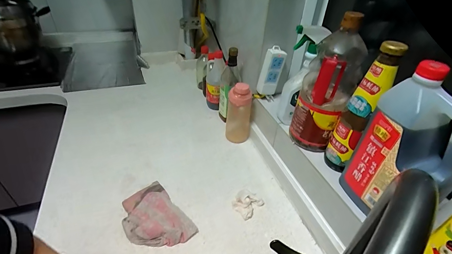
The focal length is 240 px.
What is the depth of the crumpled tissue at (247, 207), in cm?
59.8
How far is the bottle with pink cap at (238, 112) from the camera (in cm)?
75.3
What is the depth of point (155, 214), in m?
0.54
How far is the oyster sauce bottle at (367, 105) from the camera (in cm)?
46.1
